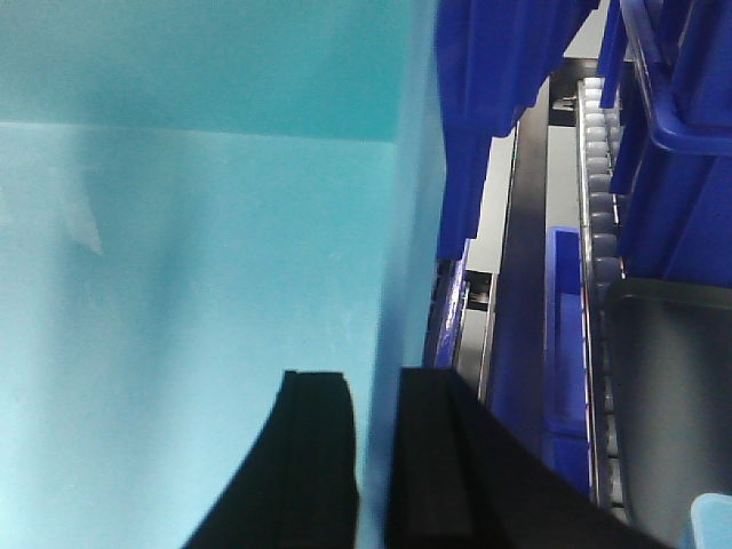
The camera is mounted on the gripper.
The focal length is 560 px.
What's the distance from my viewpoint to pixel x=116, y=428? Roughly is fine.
~212 millimeters
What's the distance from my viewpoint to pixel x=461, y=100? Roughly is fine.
~408 millimeters
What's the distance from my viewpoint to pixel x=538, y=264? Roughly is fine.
~550 millimeters
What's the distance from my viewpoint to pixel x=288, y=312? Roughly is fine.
~218 millimeters
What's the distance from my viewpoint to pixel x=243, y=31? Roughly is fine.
~226 millimeters
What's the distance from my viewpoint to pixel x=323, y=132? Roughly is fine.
~246 millimeters
